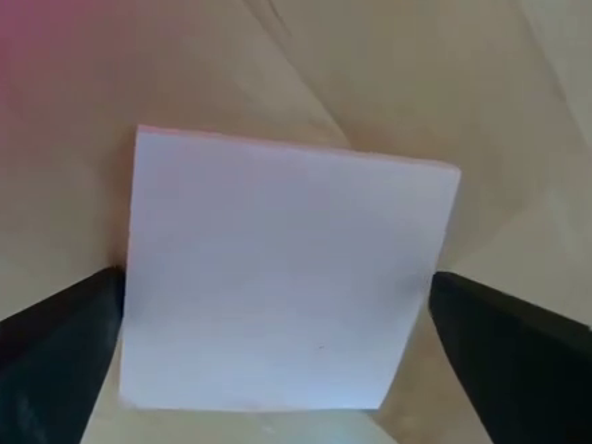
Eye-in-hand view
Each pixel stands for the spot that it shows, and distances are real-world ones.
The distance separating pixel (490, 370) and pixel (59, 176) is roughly 10 centimeters.
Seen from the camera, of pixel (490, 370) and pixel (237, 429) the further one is pixel (237, 429).
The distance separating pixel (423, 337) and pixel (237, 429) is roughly 6 centimeters.
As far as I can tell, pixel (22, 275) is 9 centimeters from the camera.
